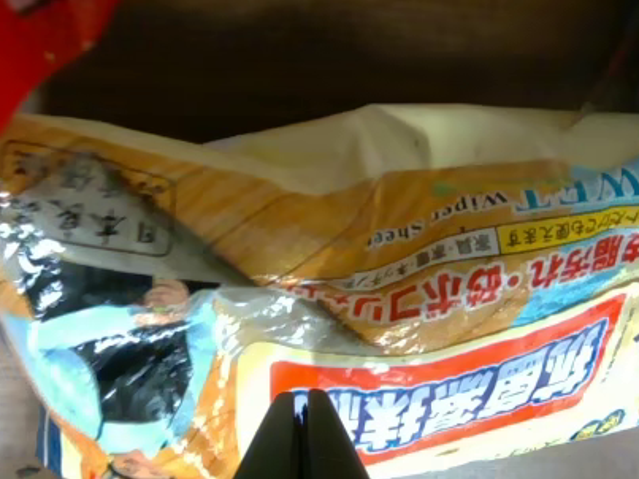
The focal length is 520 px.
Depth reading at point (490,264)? Around 10.4 cm.
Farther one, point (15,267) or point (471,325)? That's point (471,325).
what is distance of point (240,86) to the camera 11.1 cm from the camera.
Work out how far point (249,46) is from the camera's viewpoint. 10.6 cm from the camera.
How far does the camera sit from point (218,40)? Around 10.5 cm.
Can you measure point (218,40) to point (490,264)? I get 7.2 cm.
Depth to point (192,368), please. Looks like 10.3 cm.
